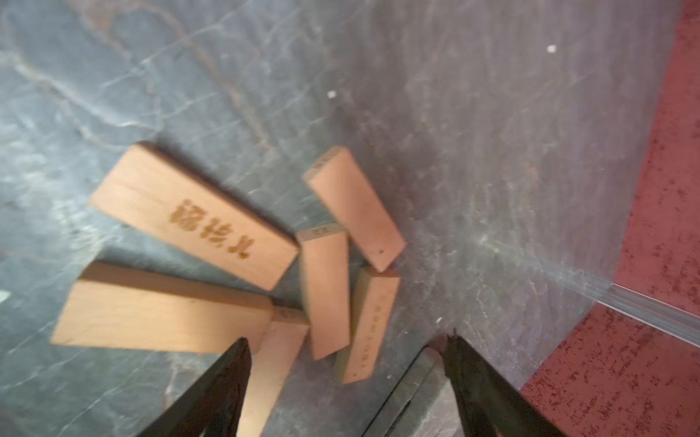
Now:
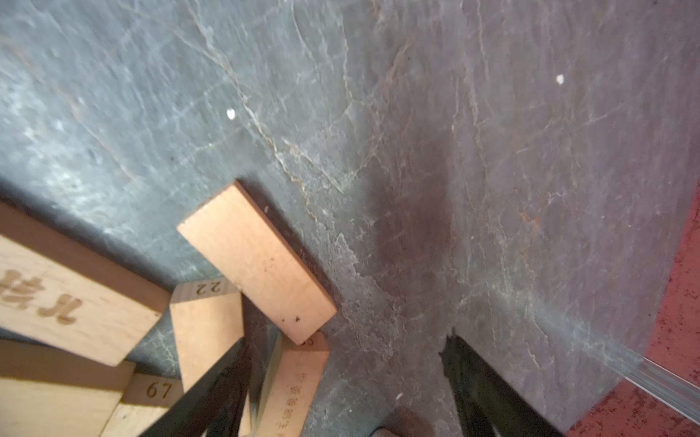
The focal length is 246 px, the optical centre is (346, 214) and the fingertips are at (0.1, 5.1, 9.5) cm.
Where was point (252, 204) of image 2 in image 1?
[355, 162]
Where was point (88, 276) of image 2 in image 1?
[256, 221]
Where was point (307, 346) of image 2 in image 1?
[385, 274]
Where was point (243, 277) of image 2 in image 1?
[349, 219]
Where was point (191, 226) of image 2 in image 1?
[318, 180]
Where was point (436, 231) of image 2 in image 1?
[465, 180]
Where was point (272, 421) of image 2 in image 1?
[363, 334]
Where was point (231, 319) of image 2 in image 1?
[341, 252]
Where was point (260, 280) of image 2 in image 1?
[359, 220]
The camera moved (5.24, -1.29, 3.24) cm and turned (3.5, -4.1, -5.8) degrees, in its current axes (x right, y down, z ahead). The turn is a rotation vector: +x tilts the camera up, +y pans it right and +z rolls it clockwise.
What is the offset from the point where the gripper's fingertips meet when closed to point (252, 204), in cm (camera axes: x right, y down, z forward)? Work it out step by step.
Same point in image 1: (355, 162)
Lens distortion: small
Corrected for the turn = (355, 162) rotated by (-3.5, 4.1, 5.8) degrees = (377, 179)
Parallax in x = 377 − 252 = 125 px
Pixels from centre = 377 − 346 = 31 px
Depth = (focal length × move right − pixels from centre × move ahead) ÷ parallax = (246 × 5.24 − 31 × 3.24) ÷ 125 = (1289.04 − 100.44) ÷ 125 = 1188.6 ÷ 125 = 9.5 cm
Right of the camera = (x − centre x) × depth ÷ focal length = (252 − 346) × 9.5 ÷ 246 = -3.6 cm
Down from the camera = (y − centre y) × depth ÷ focal length = (204 − 214) × 9.5 ÷ 246 = -0.4 cm
From the fingertips = (right, down, depth) − fingertips = (-3.6, -0.4, 9.5) − (0.1, 5.1, 9.5) = (-3.7, -5.5, 0.0) cm
Between the fingers? no
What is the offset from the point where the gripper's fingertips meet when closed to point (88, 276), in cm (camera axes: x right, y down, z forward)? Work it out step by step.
Same point in image 1: (256, 221)
Lens distortion: small
Corrected for the turn = (256, 221) rotated by (-3.5, 4.1, 5.8) degrees = (274, 228)
Parallax in x = 274 − 88 = 186 px
Pixels from centre = 274 − 346 = -72 px
Depth = (focal length × move right − pixels from centre × move ahead) ÷ parallax = (246 × 5.24 − (-72) × 3.24) ÷ 186 = (1289.04 − (-233.28)) ÷ 186 = 1522.32 ÷ 186 = 8.2 cm
Right of the camera ≈ -8.6 cm
Down from the camera ≈ 1.9 cm
From the fingertips = (right, down, depth) − fingertips = (-8.6, 1.9, 8.2) − (0.1, 5.1, 9.5) = (-8.7, -3.2, -1.3) cm
Between the fingers? no
